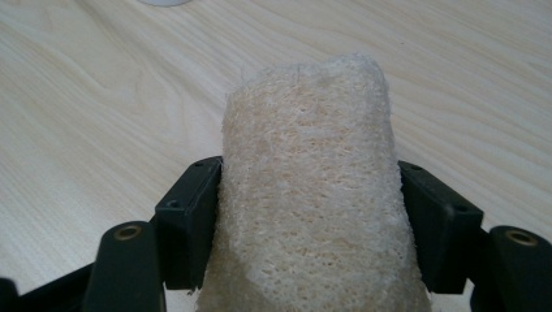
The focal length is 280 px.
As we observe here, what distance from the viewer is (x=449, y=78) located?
0.195 m

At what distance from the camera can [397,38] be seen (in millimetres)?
209

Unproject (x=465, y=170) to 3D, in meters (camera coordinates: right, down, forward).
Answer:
(0.114, 0.009, 0.168)

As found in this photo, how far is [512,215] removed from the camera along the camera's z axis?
158 mm

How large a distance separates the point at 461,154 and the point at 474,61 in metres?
0.078

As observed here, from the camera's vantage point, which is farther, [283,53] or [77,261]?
[283,53]

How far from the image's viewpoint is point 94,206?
0.155 meters

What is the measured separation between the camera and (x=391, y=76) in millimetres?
194

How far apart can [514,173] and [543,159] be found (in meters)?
0.023

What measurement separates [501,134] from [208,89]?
0.191 metres

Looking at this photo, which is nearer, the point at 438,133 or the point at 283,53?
the point at 438,133

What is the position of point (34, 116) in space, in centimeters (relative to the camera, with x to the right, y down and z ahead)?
(-15.2, -2.5, 17.7)

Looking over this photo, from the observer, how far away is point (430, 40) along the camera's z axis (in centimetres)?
20.8

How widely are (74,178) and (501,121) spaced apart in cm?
26.5

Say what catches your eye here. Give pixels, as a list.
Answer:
- loofah [309,182]

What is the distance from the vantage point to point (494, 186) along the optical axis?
165 mm

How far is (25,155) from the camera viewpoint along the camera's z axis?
0.167 m

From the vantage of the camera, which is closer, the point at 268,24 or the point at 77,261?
the point at 77,261
